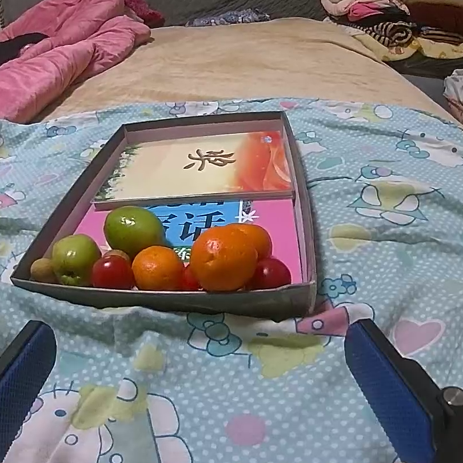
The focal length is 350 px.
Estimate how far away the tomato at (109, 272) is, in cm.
24.8
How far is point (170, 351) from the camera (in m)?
0.216
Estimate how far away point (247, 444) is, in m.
0.162
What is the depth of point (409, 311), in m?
0.208
